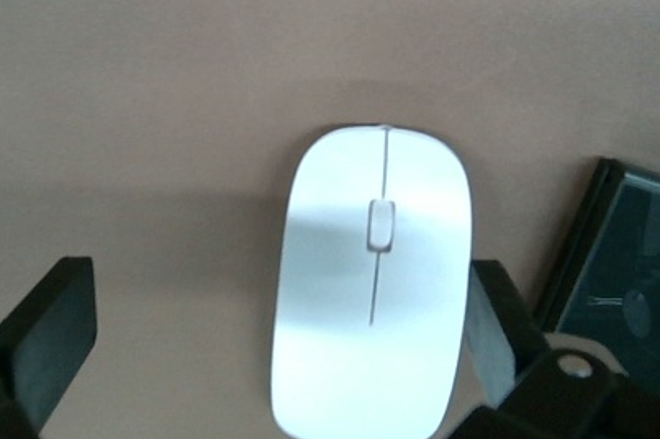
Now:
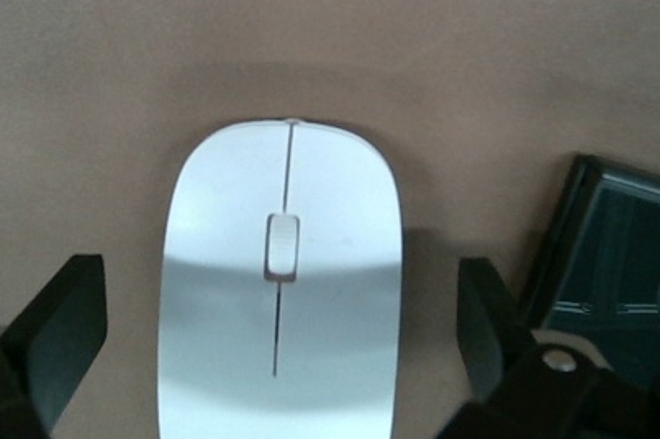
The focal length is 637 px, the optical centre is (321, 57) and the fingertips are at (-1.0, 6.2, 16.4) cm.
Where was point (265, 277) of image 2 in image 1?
[367, 248]
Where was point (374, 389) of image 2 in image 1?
[446, 339]
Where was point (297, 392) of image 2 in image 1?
[387, 339]
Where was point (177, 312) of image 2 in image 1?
[296, 274]
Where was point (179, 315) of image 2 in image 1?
[298, 275]
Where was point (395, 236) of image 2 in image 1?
[467, 219]
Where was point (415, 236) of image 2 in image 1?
[473, 221]
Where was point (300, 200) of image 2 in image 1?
[395, 190]
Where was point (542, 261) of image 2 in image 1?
[570, 246]
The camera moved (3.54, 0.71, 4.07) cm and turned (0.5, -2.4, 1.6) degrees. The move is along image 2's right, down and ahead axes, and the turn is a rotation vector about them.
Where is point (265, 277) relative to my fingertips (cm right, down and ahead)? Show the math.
In image 1: (367, 248)
Lens distortion: small
Without the rotation = (367, 248) rotated by (-0.5, 2.4, -1.6) degrees = (400, 253)
Disparity in x = 400 - 265 = 135 px
Pixels from centre = 400 - 321 = 79 px
Depth = (focal length * move right - pixels from centre * move ahead) / disparity = (637 * 3.54 - 79 * 4.07) / 135 = (2254.98 - 321.53) / 135 = 1933.45 / 135 = 14.3 cm
Right of the camera = (x - centre x) * depth / focal length = (265 - 321) * 14.3 / 637 = -1.3 cm
Down from the camera = (y - centre y) * depth / focal length = (277 - 57) * 14.3 / 637 = 4.9 cm
Offset = (right, down, depth) - fingertips = (-1.3, 4.9, 14.3) - (-1.0, 6.2, 16.4) = (-0.3, -1.3, -2.1) cm
If I closed now, would that point be between the fingertips? maybe
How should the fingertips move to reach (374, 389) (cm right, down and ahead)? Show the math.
In image 1: (446, 339)
Lens distortion: small
Without the rotation = (446, 339) rotated by (-0.5, 2.4, -1.6) degrees = (483, 344)
Disparity in x = 483 - 374 = 109 px
Pixels from centre = 483 - 321 = 162 px
Depth = (focal length * move right - pixels from centre * move ahead) / disparity = (637 * 3.54 - 162 * 4.07) / 109 = (2254.98 - 659.34) / 109 = 1595.64 / 109 = 14.6 cm
Right of the camera = (x - centre x) * depth / focal length = (374 - 321) * 14.6 / 637 = 1.2 cm
Down from the camera = (y - centre y) * depth / focal length = (389 - 57) * 14.6 / 637 = 7.6 cm
Offset = (right, down, depth) - fingertips = (1.2, 7.6, 14.6) - (-1.0, 6.2, 16.4) = (2.2, 1.4, -1.8) cm
If I closed now, would that point be between the fingertips? maybe
